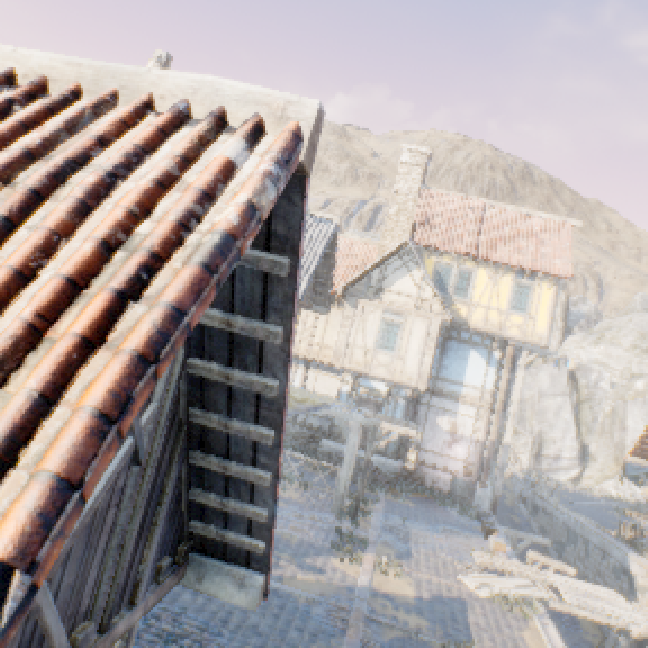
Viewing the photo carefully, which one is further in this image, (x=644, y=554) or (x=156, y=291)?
(x=644, y=554)

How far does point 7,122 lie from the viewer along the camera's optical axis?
3.11 metres

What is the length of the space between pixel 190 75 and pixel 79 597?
2.72m

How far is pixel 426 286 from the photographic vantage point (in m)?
31.3

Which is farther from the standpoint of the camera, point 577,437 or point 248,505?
point 577,437

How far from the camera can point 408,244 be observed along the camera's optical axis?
102ft

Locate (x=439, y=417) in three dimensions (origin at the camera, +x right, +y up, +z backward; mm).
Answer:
(4868, -3632, -31907)

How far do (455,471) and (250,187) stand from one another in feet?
98.9

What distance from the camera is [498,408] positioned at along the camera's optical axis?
3146 centimetres

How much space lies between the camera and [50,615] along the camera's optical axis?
3.61 metres

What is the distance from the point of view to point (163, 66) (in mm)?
21070

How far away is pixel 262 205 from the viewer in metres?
2.80

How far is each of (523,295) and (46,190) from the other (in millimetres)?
29955

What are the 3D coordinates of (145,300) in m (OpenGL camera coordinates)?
(-0.58, 0.09, -2.36)

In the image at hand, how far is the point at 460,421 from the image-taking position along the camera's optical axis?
31.8m

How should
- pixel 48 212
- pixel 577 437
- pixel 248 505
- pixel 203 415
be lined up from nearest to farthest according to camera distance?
pixel 48 212 → pixel 203 415 → pixel 248 505 → pixel 577 437

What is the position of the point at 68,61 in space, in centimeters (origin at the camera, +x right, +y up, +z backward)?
(-128, 131, -340)

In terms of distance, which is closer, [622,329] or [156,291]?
[156,291]

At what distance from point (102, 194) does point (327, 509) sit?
866 inches

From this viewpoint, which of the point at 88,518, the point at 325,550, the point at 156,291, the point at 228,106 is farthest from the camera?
the point at 325,550

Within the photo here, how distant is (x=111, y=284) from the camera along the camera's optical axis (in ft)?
7.62

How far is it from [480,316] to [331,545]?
14529 millimetres

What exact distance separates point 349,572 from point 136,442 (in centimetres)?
1506
